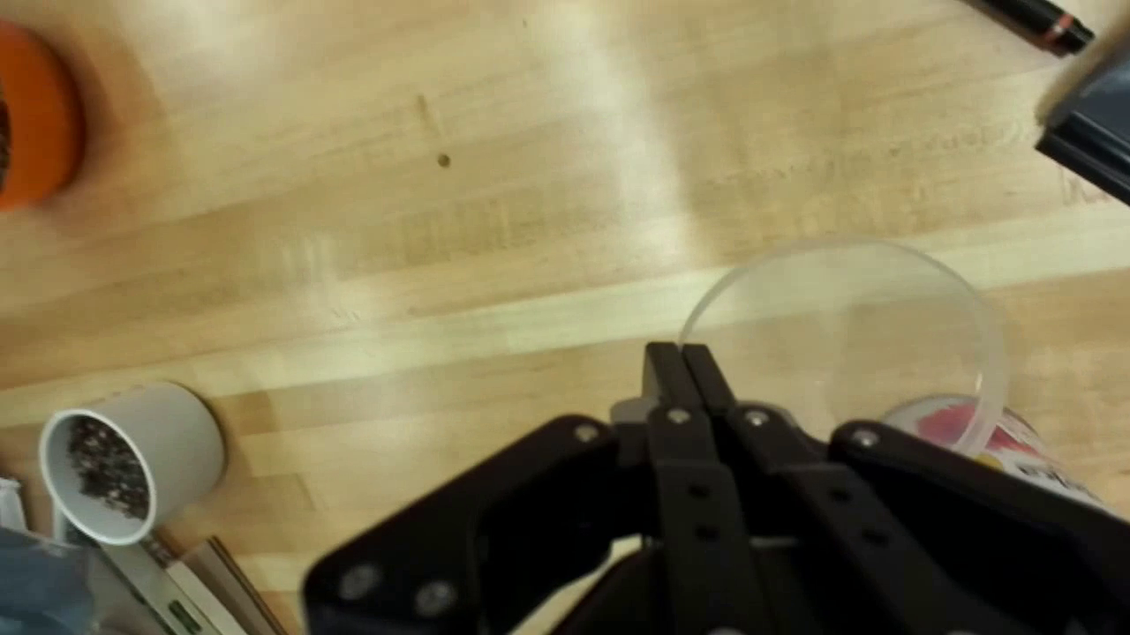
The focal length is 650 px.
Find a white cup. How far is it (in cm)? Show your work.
Pixel: (159, 415)
Edges: (114, 396), (153, 526)
Size in pixels = √((153 − 114)² + (526 − 396)²) = 136 px
Actual size ≈ 7.6 cm
Depth = focal length × actual size ÷ size in pixels = 650 × 7.6 ÷ 136 = 36.3 cm
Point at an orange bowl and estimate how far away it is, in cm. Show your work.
Pixel: (41, 108)
Edges: (41, 41), (41, 198)
Size in pixels = 198 − 41 = 157 px
Actual size ≈ 8.4 cm
Depth = focal length × actual size ÷ size in pixels = 650 × 8.4 ÷ 157 = 34.8 cm
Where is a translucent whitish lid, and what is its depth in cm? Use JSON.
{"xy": [845, 327], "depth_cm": 28.0}
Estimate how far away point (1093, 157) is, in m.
0.237
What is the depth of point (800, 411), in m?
0.289
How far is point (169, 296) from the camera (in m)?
0.383
